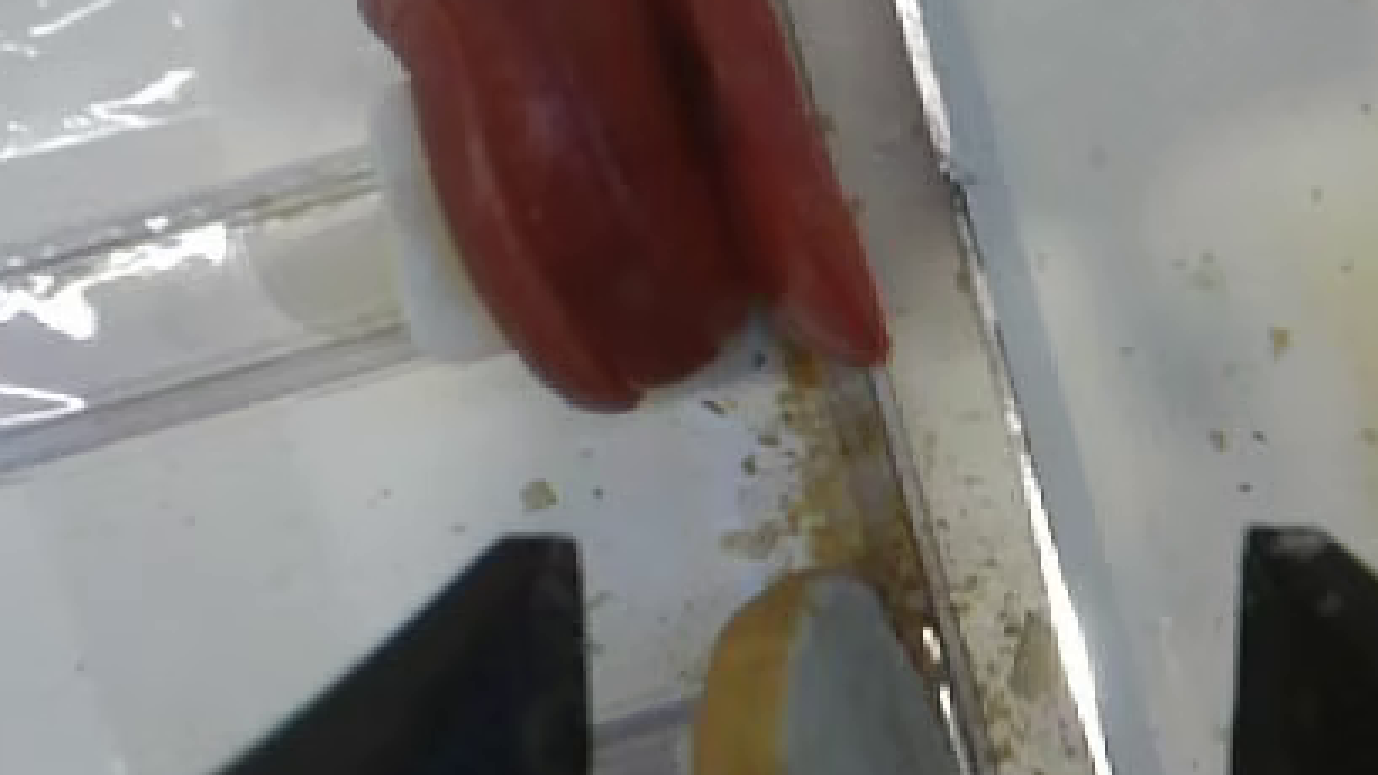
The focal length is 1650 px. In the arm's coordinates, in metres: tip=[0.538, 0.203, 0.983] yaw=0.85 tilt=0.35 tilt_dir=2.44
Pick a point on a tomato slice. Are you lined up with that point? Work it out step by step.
Tomato slice: at (786, 203)
Going straight down, the gripper lands at: (904, 413)
Gap right in the picture ≈ -0.016 m
Gap up in the picture ≈ 0.034 m
Picture right, in the arm's axes = (cos(yaw), sin(yaw)) = (cos(0.85), sin(0.85)) = (0.660, 0.751)
Picture up, in the arm's axes = (-sin(yaw), cos(yaw)) = (-0.751, 0.660)
Move = gap right · picture right + gap up · picture up = -0.016 · (0.660, 0.751) + 0.034 · (-0.751, 0.660) = (-0.036, 0.010) m
Goal = tip + move = (0.538, 0.203) + (-0.036, 0.010) = (0.502, 0.213) m
Length of the move = √((-0.036)² + 0.010²) = 0.037 m
Lined up (within 0.02 m)? 0.037 ≥ 0.02, so no
